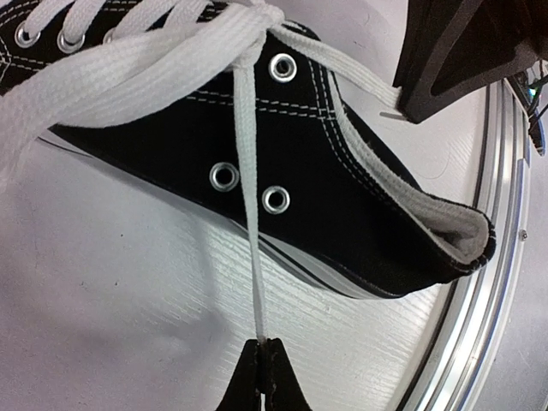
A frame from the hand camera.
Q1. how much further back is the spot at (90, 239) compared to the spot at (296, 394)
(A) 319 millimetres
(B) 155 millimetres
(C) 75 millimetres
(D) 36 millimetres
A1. D

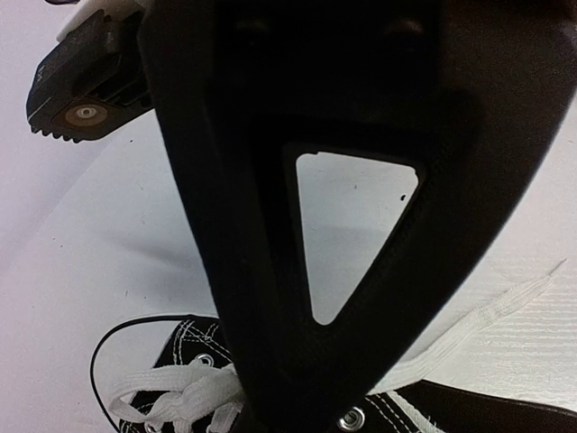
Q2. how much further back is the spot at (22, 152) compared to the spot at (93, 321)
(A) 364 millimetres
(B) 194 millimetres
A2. B

